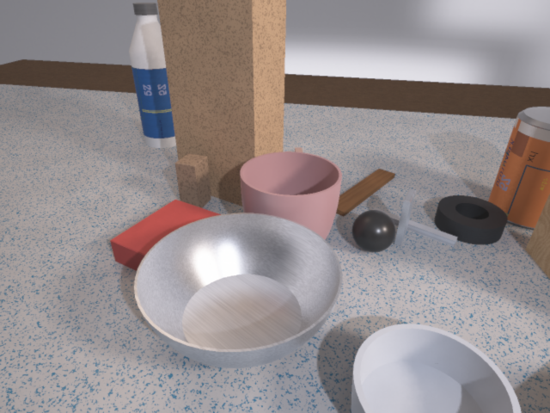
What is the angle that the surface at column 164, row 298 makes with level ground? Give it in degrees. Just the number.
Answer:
57
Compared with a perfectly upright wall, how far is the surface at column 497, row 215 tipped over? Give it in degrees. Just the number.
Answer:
90
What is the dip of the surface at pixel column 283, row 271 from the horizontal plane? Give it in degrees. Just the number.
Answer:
52
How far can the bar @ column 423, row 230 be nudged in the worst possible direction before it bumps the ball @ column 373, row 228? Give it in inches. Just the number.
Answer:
1.4
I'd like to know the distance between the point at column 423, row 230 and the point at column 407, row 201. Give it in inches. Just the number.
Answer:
2.2
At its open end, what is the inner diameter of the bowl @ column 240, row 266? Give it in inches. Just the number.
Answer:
5.3
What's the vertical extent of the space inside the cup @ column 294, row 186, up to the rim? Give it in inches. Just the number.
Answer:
2.5
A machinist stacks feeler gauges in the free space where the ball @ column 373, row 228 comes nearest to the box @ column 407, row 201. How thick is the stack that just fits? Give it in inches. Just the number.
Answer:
0.2
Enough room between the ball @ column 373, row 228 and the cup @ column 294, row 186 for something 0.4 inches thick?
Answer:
Yes
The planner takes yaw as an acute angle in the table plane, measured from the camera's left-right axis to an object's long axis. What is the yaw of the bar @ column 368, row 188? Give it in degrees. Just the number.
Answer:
50
